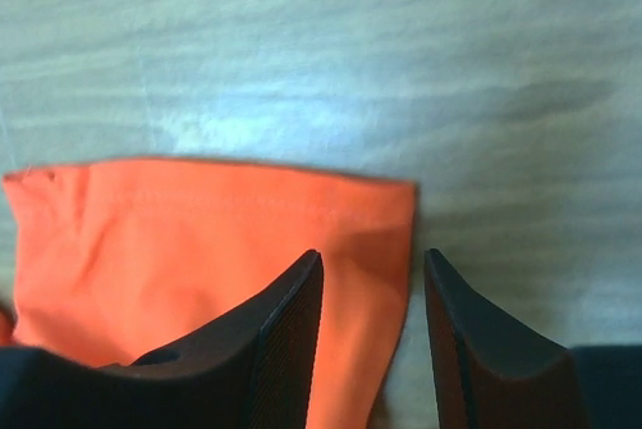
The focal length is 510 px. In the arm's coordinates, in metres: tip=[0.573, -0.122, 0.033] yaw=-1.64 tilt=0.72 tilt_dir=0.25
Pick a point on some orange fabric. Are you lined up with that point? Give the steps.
Orange fabric: pixel (138, 250)
Going straight down, the gripper lands at: (380, 252)
Gap right in the image ~ -0.095 m
Gap up in the image ~ -0.008 m
Image right, in the arm's axes = (cos(yaw), sin(yaw)) = (cos(-1.64), sin(-1.64)) = (-0.069, -0.998)
Image up, in the arm's axes = (-sin(yaw), cos(yaw)) = (0.998, -0.069)
Move = gap right * image right + gap up * image up = -0.095 * (-0.069, -0.998) + (-0.008) * (0.998, -0.069) = (-0.001, 0.095) m
New position = tip + move = (0.573, -0.122) + (-0.001, 0.095) = (0.572, -0.027) m
Length of the move = sqrt((-0.001)**2 + 0.095**2) = 0.095 m
Lined up (within 0.02 m)? 0.095 >= 0.02, so no
